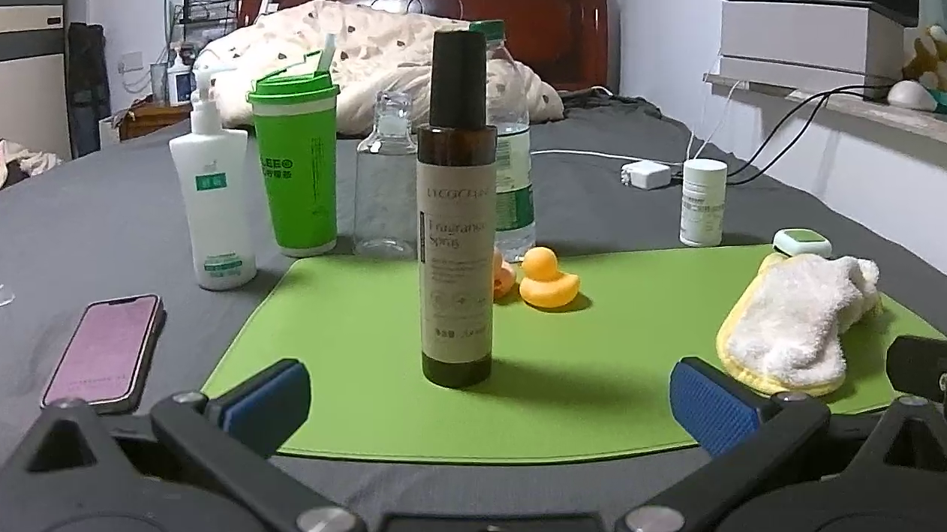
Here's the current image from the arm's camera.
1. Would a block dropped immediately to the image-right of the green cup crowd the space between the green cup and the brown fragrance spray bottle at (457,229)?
yes
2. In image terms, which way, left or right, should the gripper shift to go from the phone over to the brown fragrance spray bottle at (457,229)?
right
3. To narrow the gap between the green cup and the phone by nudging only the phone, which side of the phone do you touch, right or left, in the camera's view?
left
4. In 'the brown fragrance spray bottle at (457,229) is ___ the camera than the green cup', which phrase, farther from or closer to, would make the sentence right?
closer to
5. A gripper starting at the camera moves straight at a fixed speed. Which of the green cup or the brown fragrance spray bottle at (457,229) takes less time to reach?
the brown fragrance spray bottle
